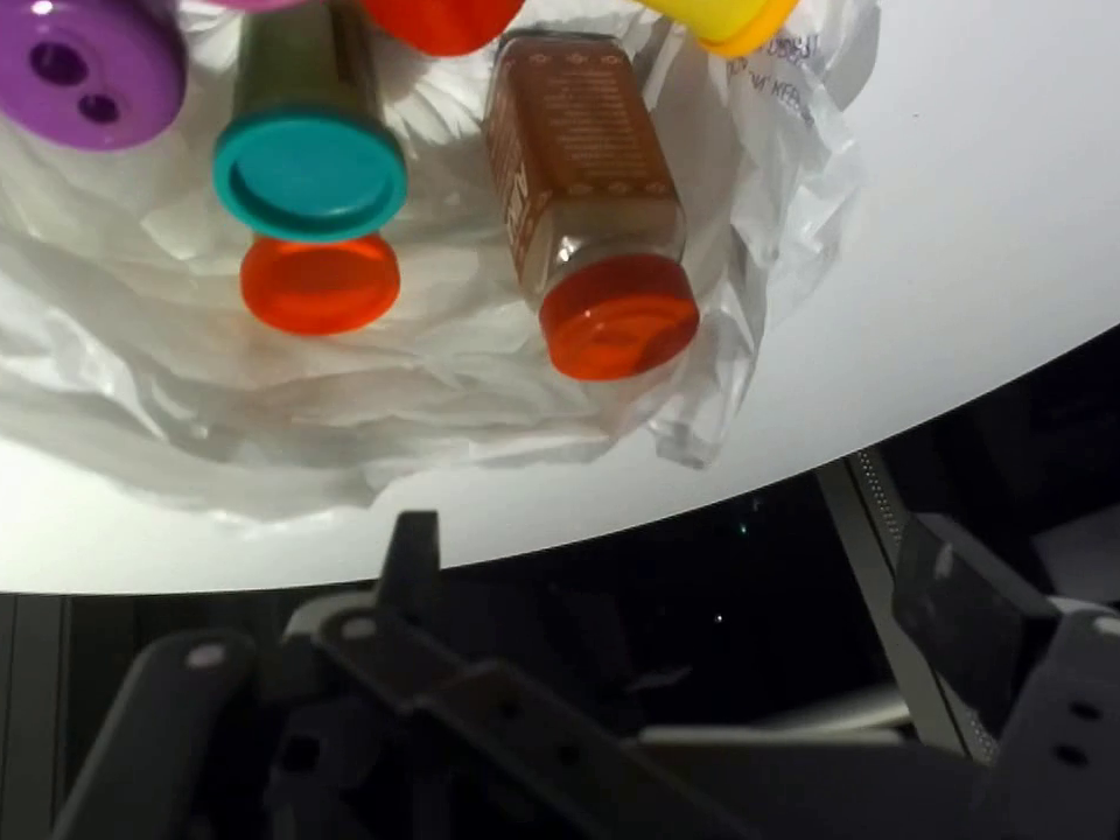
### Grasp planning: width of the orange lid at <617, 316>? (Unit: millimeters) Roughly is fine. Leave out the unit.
43

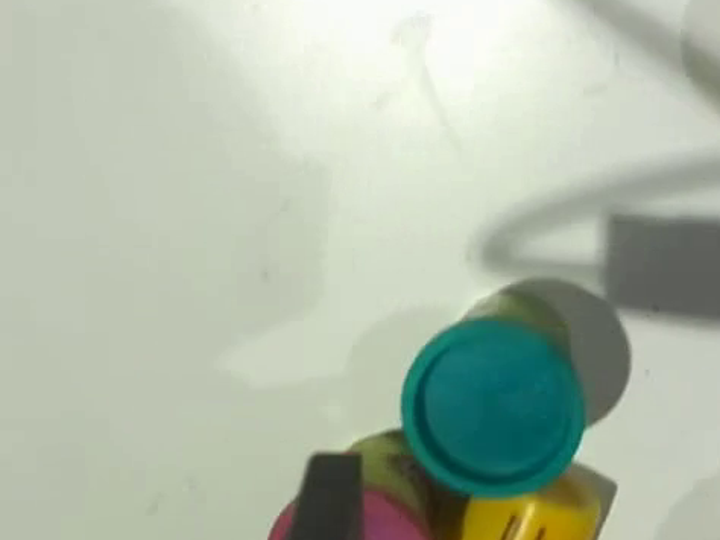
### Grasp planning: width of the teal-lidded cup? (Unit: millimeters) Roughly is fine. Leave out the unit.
50

